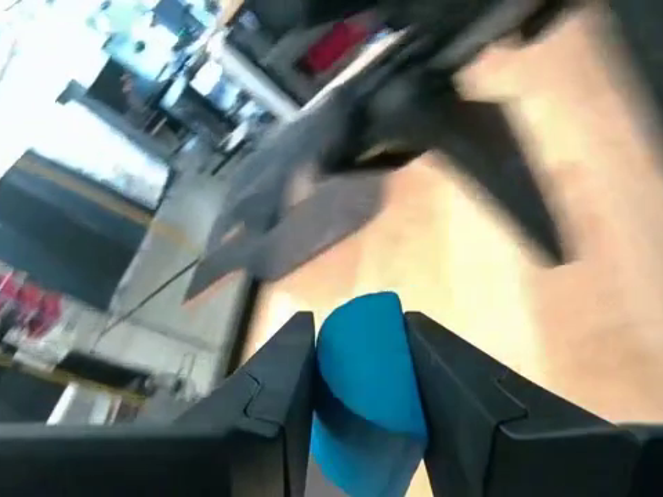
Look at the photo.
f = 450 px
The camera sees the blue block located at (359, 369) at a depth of 0.1 metres.
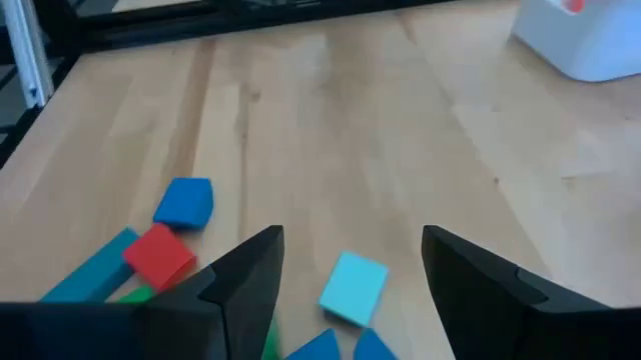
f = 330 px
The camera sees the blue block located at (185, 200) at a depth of 0.2 metres.
